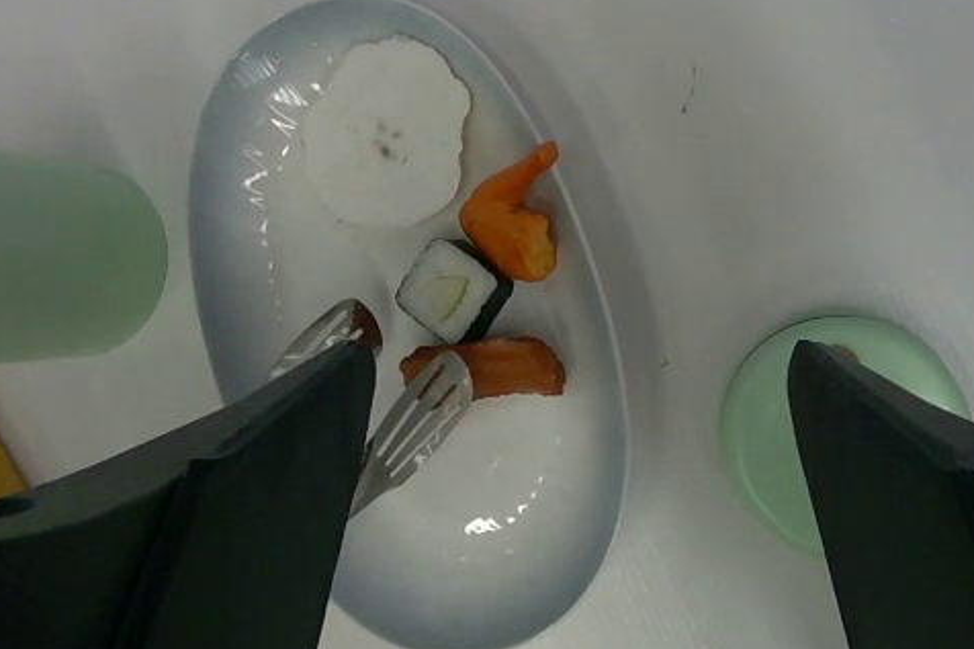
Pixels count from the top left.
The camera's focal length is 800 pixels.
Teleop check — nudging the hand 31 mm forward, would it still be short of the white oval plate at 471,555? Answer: yep
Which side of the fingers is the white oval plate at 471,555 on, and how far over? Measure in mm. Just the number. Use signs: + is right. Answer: -54
